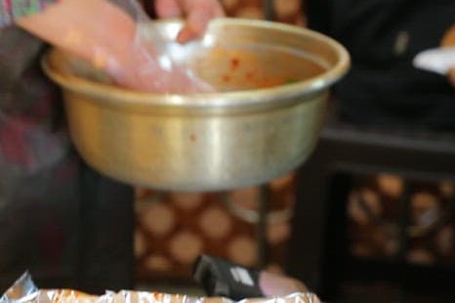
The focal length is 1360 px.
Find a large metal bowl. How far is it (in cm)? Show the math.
Location: (211, 121)
Endpoints: (73, 142), (343, 74)
Size in pixels = √((343 − 73)² + (142 − 74)²) = 278 px
Real size ≈ 29.0 cm
Distance from the camera = focal length × real size ÷ size in pixels = 1360 × 29.0 ÷ 278 = 141.9 cm
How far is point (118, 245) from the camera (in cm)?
166.7
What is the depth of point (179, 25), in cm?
159.9
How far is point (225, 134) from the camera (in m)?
1.379
